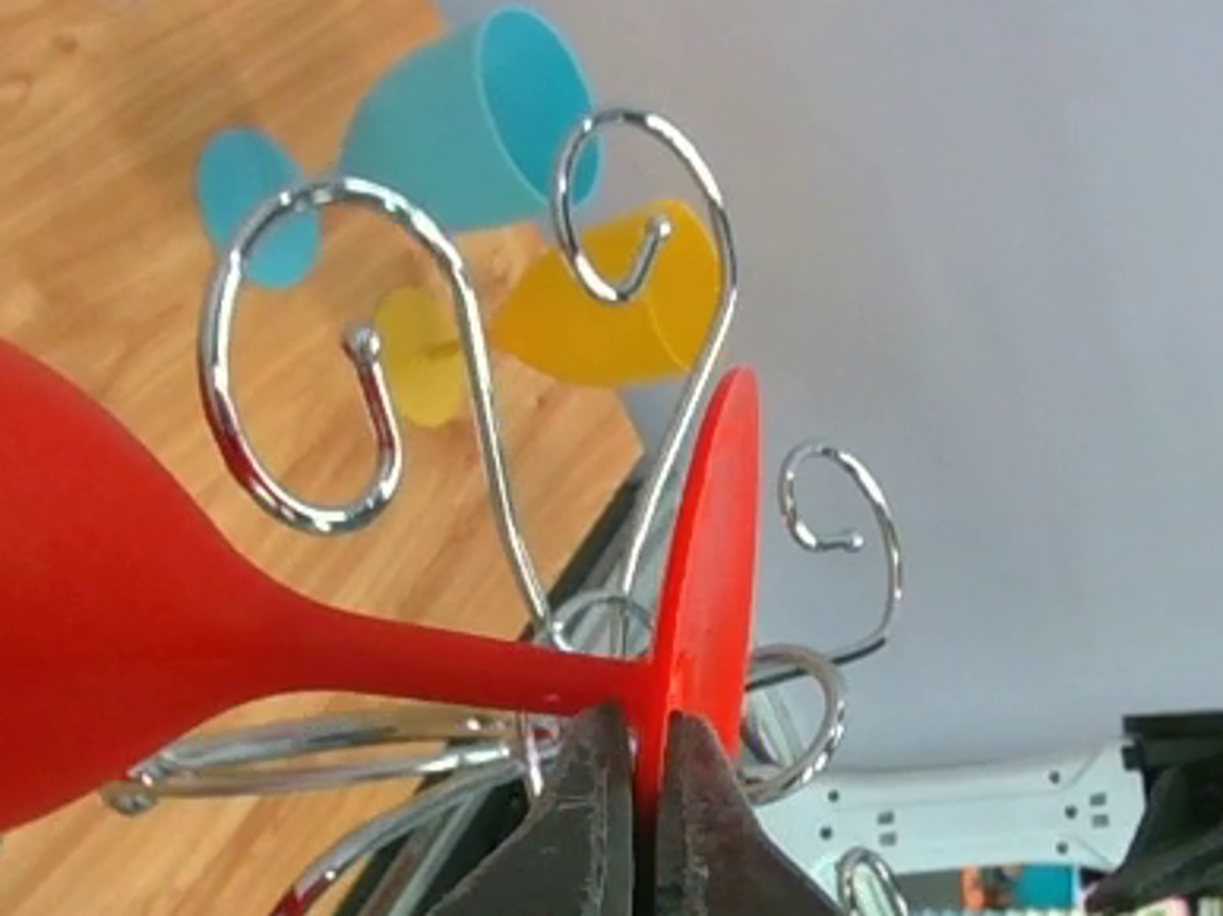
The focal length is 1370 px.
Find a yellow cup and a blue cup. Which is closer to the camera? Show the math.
Yellow cup: pixel (598, 345), depth: about 65.2 cm
Blue cup: pixel (478, 102), depth: about 52.8 cm
Comparison: 52.8 < 65.2
Closer: blue cup
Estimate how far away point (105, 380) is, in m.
0.557
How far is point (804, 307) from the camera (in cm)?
85.3
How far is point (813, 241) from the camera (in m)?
0.826
